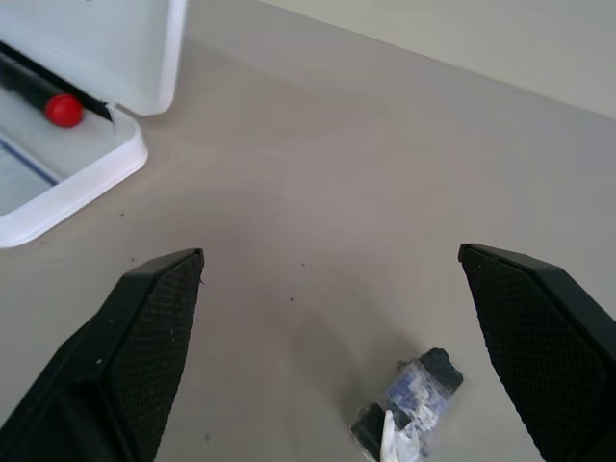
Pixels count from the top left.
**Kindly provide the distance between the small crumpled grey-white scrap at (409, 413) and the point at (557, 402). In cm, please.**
Estimated: 6.9 cm.

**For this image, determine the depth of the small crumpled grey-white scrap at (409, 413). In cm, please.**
The camera is 12.5 cm from the small crumpled grey-white scrap at (409, 413).

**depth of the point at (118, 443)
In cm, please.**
Depth: 5.9 cm.

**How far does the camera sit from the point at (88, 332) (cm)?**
Approximately 6.1 cm.

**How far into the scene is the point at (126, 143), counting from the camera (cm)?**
That's 19.0 cm.

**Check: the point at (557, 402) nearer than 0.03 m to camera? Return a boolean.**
False

